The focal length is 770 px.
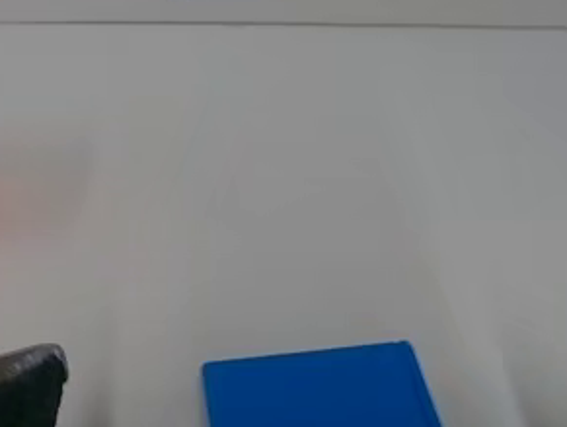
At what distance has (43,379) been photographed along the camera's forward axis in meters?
0.095

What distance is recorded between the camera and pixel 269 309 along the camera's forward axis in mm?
146

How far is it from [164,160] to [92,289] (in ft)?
0.139

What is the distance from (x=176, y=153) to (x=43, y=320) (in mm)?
57

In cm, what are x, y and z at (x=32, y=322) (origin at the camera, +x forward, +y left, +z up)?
(13.9, 4.7, -2.0)

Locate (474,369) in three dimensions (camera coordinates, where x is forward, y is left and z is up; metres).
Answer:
(0.136, -0.034, -0.028)

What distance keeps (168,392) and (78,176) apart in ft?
0.207

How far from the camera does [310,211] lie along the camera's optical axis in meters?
0.169

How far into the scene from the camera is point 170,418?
125 millimetres

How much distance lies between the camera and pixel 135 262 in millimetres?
152

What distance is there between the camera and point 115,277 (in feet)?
0.488

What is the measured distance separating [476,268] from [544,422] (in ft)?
0.128

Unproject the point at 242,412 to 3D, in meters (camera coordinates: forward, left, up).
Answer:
(0.099, 0.005, -0.026)

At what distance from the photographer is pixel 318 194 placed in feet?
0.568

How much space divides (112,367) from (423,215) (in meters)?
0.077

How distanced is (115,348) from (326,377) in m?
0.048

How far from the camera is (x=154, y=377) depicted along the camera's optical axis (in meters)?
0.131

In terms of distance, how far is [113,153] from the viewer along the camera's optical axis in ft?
0.586
